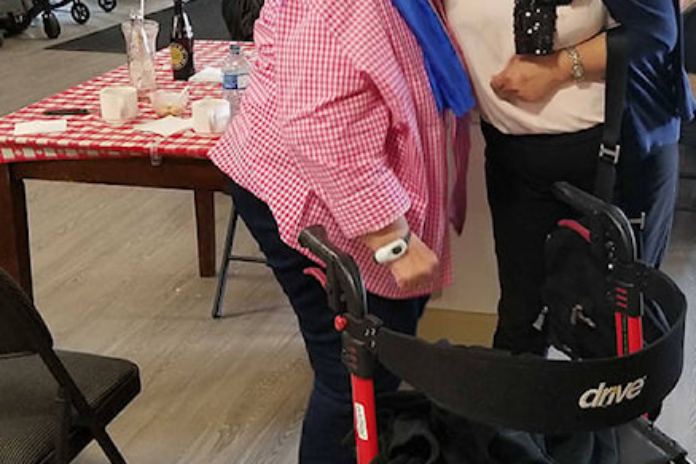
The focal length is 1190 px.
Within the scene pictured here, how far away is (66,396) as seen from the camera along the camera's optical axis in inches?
76.9

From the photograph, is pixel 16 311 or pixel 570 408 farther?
pixel 16 311

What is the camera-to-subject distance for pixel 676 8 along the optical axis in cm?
203

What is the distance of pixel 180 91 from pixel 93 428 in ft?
3.62

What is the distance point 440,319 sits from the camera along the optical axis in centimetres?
304

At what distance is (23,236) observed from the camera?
2663 millimetres

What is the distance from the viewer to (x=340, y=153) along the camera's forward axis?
1.67 meters

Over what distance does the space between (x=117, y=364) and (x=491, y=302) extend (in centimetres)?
112

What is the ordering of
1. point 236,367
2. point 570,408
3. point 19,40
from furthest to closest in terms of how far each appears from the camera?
point 19,40
point 236,367
point 570,408

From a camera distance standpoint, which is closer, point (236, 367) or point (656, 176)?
point (656, 176)

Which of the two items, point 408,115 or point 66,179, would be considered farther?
point 66,179

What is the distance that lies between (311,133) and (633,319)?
1.72ft

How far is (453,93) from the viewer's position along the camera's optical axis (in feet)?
5.96

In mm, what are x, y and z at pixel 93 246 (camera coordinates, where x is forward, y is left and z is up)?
(4015, 827, -44)

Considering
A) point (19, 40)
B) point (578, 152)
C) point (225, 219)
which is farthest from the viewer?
point (19, 40)

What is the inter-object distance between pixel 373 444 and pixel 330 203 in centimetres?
35

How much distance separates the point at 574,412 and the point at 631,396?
8 cm

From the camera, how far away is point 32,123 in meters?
2.67

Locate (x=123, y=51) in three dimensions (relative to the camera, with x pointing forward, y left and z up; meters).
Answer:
(7.15, 1.31, 1.06)

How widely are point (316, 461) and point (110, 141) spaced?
90cm

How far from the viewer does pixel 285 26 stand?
171 cm

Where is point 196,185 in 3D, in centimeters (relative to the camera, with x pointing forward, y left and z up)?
(255, 32, 10)

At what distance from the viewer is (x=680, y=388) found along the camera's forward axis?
114 inches
